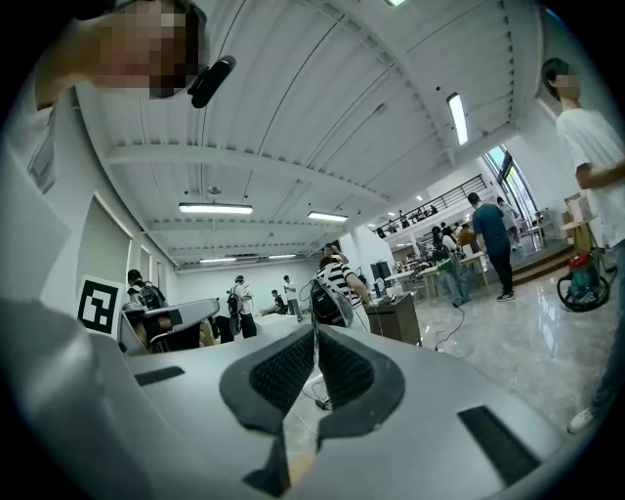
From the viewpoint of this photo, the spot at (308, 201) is 3.17 m away.
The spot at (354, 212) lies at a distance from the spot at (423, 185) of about 2.04 m.
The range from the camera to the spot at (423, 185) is 2.91 m.
